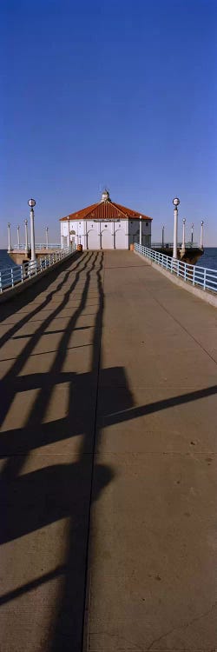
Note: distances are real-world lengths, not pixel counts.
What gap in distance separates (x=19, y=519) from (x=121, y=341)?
643 cm

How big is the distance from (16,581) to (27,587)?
91 mm

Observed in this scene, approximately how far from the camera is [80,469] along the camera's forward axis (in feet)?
14.4

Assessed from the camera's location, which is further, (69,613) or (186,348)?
(186,348)

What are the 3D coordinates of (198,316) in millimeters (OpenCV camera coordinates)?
(2423, -269, 13234)

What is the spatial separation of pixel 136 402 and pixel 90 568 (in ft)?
10.2

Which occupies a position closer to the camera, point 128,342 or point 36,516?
point 36,516

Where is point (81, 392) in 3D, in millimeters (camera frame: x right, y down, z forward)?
(-365, 887, 6551)

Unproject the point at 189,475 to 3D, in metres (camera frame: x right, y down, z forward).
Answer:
(0.70, 1.30, 4.25)

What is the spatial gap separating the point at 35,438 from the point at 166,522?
193 cm

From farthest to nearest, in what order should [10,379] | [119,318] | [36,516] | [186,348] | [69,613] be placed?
[119,318] > [186,348] > [10,379] > [36,516] > [69,613]

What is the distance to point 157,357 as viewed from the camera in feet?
27.8

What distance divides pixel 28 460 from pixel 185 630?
7.56 feet

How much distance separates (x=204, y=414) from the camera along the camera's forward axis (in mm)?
5719

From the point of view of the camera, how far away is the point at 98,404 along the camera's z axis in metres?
6.03

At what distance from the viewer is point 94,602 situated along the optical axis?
2.81 m

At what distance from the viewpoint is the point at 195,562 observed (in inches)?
124

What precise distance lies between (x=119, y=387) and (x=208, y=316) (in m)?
6.99

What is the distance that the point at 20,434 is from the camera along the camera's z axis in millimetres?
5203

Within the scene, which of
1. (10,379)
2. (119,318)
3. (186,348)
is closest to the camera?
(10,379)

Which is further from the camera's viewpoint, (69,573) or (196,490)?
(196,490)

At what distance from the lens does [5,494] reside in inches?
156

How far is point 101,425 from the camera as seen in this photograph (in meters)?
5.38
